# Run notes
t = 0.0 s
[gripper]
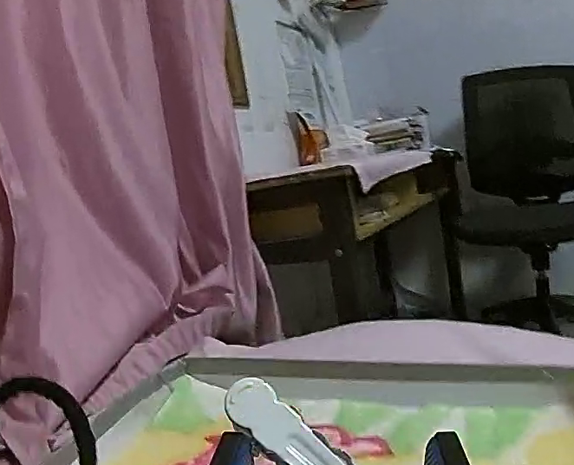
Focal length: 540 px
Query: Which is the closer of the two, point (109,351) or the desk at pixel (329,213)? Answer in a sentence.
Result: Of the desk at pixel (329,213) and point (109,351), the one nearer the lens is point (109,351).
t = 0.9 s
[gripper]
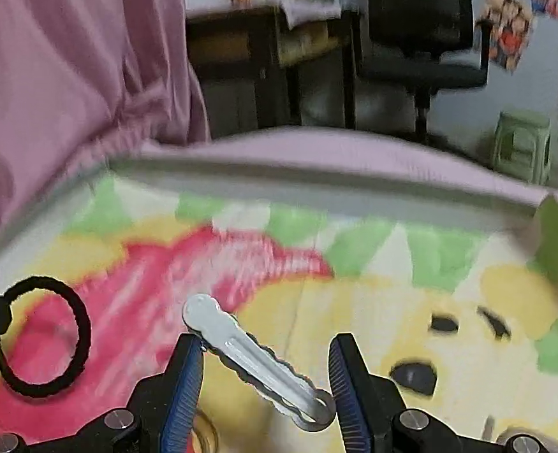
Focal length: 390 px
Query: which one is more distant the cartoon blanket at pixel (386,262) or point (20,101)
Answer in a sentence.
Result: Comparing point (20,101) and the cartoon blanket at pixel (386,262), the more distant object is point (20,101).
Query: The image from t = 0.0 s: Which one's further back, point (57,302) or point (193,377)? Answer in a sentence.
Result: As for point (57,302) and point (193,377), the farther away is point (57,302).
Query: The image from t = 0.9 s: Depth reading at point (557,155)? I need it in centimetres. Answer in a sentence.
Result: Along the camera's viewing axis, point (557,155) is 163.4 cm out.
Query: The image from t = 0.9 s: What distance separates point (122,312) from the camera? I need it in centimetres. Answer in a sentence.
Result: The range from the camera to point (122,312) is 19.5 cm.
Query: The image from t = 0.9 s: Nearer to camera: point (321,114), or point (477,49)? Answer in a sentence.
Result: Between point (321,114) and point (477,49), the lens is nearest to point (477,49).
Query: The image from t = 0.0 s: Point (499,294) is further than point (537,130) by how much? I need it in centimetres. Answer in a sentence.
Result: Seen from the camera, point (499,294) lies further off than point (537,130) by about 34.5 cm.
